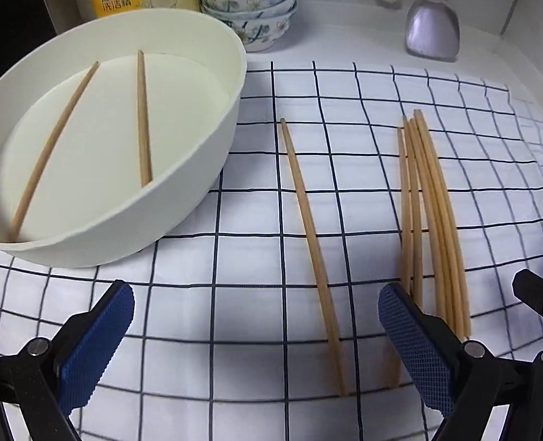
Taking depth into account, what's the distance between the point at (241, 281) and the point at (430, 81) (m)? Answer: 0.315 meters
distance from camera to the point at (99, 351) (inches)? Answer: 3.0 inches
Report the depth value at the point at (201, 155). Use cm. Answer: 17.1 centimeters
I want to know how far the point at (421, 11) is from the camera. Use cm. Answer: 30.4 centimeters
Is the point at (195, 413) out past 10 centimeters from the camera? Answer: yes
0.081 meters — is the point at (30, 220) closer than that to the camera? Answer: no
